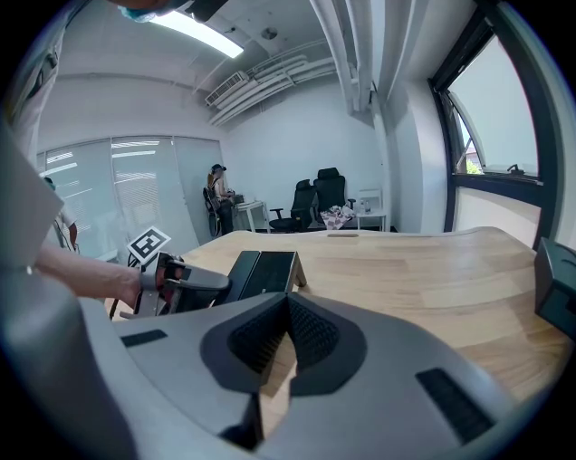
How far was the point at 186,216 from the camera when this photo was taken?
7.487 feet

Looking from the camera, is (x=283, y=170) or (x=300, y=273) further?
(x=283, y=170)

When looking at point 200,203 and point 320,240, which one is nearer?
point 320,240

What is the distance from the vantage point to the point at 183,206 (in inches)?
87.71

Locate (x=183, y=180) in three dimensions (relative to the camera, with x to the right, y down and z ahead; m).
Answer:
(-2.012, -0.934, 2.178)

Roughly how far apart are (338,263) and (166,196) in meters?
2.888

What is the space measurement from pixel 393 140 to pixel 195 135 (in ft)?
11.630

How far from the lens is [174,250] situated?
82.99 inches

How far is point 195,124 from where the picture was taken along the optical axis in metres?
2.128

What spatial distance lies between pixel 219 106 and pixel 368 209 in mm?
3251

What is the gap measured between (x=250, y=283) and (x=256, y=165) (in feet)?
9.484

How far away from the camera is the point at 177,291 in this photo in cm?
18.4

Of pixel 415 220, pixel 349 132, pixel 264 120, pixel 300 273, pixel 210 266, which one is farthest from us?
pixel 264 120

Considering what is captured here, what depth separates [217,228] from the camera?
2.378 meters

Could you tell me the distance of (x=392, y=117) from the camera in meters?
1.159

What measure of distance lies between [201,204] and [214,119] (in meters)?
1.830

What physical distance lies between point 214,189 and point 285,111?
6.326 feet

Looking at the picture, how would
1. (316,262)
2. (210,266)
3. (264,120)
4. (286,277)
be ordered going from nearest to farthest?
(286,277), (316,262), (210,266), (264,120)

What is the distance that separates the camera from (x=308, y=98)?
180.6cm

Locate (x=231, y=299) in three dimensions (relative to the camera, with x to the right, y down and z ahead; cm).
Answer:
(-8.9, 11.0, 19.6)

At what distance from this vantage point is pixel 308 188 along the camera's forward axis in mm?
2183

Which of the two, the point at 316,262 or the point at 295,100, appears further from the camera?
the point at 295,100

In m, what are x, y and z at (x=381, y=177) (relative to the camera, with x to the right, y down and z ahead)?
(1.448, -0.811, 1.794)
